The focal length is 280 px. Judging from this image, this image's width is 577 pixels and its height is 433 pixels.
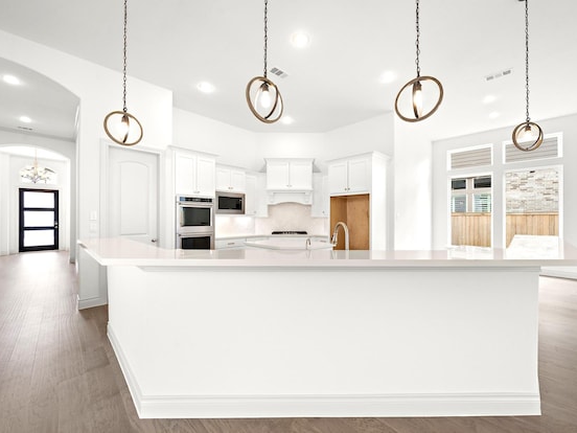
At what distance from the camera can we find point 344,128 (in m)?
6.12

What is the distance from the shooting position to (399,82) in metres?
4.22

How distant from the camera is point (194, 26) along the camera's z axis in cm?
312

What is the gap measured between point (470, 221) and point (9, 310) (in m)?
8.61

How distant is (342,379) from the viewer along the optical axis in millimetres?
1704

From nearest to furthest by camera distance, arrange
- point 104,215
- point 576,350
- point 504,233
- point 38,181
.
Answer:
point 576,350, point 104,215, point 504,233, point 38,181

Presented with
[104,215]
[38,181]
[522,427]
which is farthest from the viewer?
[38,181]

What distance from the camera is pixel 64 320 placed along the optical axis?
330 cm

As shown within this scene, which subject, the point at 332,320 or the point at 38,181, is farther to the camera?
the point at 38,181

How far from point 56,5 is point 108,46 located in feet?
2.03

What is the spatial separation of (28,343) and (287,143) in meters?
5.43

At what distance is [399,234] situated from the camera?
540 centimetres

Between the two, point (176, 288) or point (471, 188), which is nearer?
point (176, 288)

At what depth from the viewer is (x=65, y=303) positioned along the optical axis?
3937 millimetres

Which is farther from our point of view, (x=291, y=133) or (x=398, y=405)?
(x=291, y=133)

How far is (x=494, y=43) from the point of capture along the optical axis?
3223 mm

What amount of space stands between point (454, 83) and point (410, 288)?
394cm

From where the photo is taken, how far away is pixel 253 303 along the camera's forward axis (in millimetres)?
1705

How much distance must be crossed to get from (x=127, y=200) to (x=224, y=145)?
2518 mm

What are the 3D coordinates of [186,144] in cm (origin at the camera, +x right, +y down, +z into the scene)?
(-198, -140, 546)

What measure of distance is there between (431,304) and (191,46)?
150 inches

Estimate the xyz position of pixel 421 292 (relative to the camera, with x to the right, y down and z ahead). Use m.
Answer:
(0.83, 0.47, 1.68)

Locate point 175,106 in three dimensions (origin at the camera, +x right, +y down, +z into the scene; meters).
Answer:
(-2.10, -2.05, 5.21)
